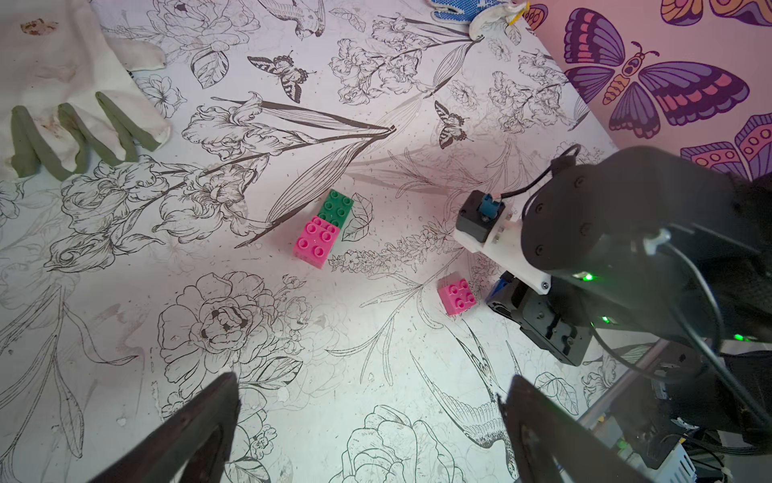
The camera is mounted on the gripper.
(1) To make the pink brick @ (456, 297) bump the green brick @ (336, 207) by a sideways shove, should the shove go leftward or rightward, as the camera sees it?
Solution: leftward
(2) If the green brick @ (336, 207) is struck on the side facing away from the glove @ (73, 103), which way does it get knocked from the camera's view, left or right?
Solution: left
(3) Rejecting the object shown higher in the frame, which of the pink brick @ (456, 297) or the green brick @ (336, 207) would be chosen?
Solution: the pink brick
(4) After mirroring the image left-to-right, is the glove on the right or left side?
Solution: right
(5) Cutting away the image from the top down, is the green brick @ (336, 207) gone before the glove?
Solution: no
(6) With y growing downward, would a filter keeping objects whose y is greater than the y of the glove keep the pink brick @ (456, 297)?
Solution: yes
